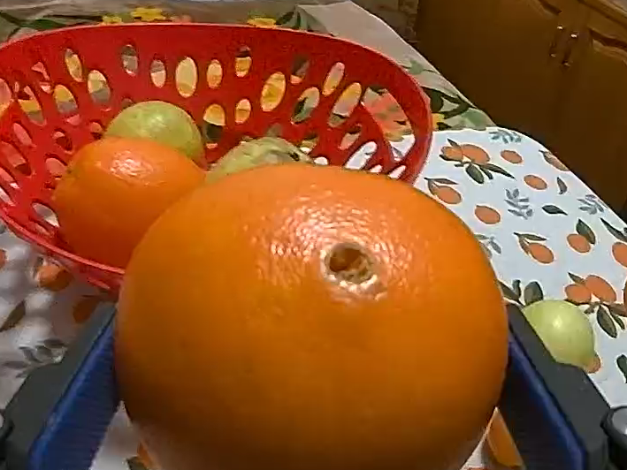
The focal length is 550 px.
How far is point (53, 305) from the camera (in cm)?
26.5
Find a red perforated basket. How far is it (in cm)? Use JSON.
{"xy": [49, 94], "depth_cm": 31.0}
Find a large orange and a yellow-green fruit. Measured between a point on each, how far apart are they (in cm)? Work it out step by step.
Large orange: pixel (314, 326), depth ≈ 7.5 cm
Yellow-green fruit: pixel (162, 123), depth ≈ 31.3 cm
Difference in the image plane ≈ 10.1 cm
Depth difference = 31.3 - 7.5 = 23.8 cm
Straight-line distance = √(difference in the image plane² + depth difference²) = √(10.1² + 23.8²) = 25.9 cm
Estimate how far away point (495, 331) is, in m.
0.089
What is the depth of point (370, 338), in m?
0.076
